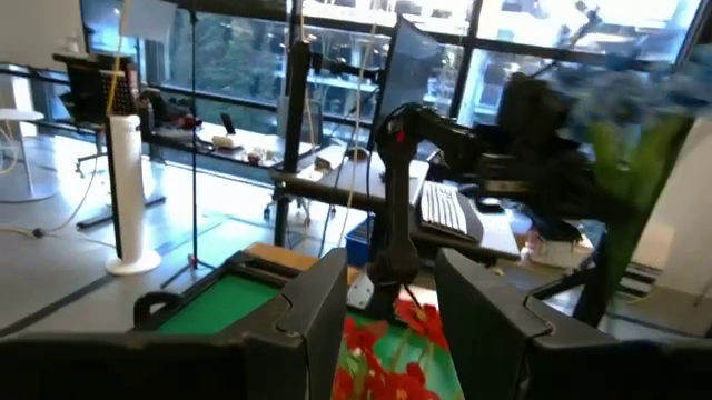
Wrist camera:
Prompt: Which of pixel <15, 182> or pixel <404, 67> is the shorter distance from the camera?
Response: pixel <404, 67>

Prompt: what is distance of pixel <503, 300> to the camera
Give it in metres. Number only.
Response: 0.07

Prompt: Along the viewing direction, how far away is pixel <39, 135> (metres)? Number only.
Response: 3.97

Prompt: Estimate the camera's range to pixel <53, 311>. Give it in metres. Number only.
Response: 1.82

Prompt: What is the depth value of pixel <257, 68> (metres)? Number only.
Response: 3.55

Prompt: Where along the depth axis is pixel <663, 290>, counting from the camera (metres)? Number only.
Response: 2.93

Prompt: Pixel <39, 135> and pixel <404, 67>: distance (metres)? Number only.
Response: 4.73

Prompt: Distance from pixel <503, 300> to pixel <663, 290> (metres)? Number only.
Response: 3.85

